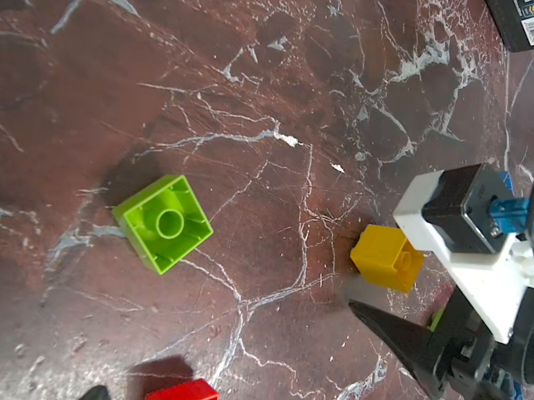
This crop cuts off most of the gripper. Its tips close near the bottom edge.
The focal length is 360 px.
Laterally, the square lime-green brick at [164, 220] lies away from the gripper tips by 6.1 cm to the left.
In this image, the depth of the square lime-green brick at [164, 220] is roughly 17.3 cm.
